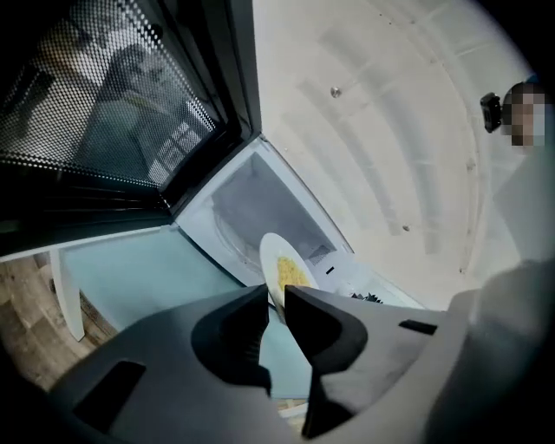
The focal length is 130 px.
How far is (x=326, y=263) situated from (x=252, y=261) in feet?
0.583

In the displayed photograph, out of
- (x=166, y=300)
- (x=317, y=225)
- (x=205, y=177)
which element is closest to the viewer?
(x=166, y=300)

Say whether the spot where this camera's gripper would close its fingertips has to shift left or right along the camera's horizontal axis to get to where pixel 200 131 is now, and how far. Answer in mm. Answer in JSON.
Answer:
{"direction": "left", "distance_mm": 100}

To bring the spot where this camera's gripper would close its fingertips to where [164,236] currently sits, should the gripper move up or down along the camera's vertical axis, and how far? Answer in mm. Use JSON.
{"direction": "up", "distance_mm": 26}

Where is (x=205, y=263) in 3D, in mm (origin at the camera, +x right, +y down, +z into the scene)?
(-151, 88, 249)

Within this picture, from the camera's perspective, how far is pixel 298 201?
255 mm

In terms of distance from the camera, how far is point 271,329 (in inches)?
9.60

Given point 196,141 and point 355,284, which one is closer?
point 196,141

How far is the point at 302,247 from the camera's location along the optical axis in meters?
0.411

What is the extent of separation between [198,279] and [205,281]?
15 millimetres

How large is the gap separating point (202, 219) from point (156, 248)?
11.8 cm

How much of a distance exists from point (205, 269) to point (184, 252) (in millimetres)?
53

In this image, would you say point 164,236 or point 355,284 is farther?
point 355,284

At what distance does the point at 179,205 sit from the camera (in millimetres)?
195

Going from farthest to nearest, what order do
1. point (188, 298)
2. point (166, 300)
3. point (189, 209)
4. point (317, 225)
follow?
point (317, 225), point (189, 209), point (188, 298), point (166, 300)

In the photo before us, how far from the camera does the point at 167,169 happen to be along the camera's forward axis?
138 mm

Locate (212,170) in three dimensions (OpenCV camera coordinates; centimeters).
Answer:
(-10.5, -8.3, 19.1)

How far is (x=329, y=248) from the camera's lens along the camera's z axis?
0.309 m

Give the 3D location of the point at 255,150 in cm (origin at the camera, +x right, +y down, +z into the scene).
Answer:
(-3.9, -13.1, 22.2)

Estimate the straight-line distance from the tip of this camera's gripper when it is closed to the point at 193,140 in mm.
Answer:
193

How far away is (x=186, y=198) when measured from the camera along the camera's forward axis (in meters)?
0.196

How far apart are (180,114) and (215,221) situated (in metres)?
0.249

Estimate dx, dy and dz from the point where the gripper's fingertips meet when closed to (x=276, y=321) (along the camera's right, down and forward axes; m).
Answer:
(-0.009, 0.197, 0.172)

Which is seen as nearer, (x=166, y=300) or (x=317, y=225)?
(x=166, y=300)

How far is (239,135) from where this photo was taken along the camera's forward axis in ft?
0.553

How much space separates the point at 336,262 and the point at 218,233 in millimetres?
289

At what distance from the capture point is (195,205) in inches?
8.91
